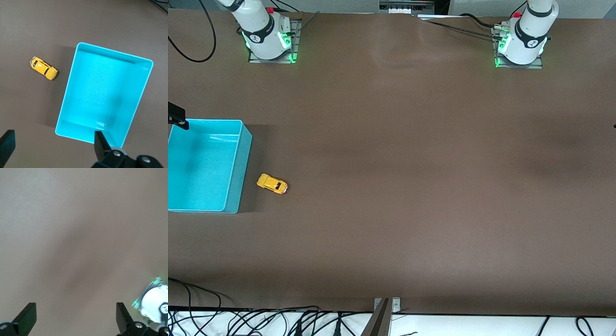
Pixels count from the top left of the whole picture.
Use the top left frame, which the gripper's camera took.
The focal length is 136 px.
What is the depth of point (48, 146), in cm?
59.6
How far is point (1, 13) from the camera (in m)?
0.501
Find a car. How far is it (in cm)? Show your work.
Position in the image: (44, 68)
Endpoints: (31, 59), (55, 76)
Size in pixels = √((55 - 31)² + (76 - 59)²) = 29 px
True size ≈ 11.2 cm
Depth = focal length · true size / size in pixels = 136 · 11.2 / 29 = 52.5 cm
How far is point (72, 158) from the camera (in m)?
0.602
